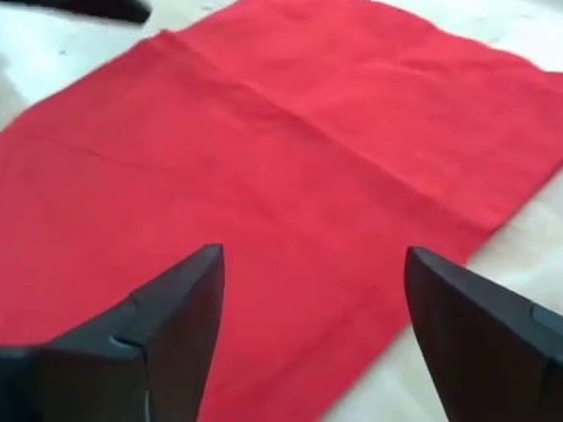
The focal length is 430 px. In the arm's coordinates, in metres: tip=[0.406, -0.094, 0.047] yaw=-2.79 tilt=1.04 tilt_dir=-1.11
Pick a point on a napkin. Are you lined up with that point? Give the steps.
Napkin: at (249, 174)
Going straight down, the gripper lands at: (337, 335)
Gap right in the picture: about -0.035 m
Gap up in the picture: about 0.077 m
Picture right, in the arm's axes = (cos(yaw), sin(yaw)) = (cos(-2.79), sin(-2.79)) = (-0.939, -0.344)
Picture up, in the arm's axes = (-sin(yaw), cos(yaw)) = (0.344, -0.939)
Move = gap right * picture right + gap up * picture up = -0.035 * (-0.939, -0.344) + 0.077 * (0.344, -0.939) = (0.059, -0.060) m
New position = tip + move = (0.406, -0.094) + (0.059, -0.060) = (0.465, -0.154) m
Length of the move = sqrt(0.059^2 + (-0.060)^2) = 0.084 m
Lined up (within 0.02 m)? 0.084 >= 0.02, so no
